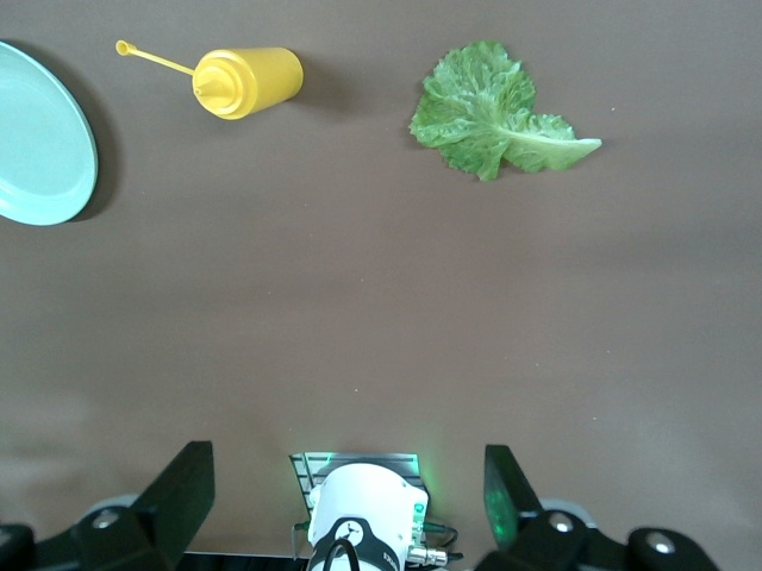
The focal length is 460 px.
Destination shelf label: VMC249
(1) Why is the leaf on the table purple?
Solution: The leaf is actually green, not purple.
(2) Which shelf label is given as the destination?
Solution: VMC249
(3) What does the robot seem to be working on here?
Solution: Possibly handling food and tableware items.
(4) Looking at this frame, should the TCP go left to align with the lettuce located at [494, 113]? Return a boolean.
Solution: false
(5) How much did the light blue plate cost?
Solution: Can't tell from the photo.
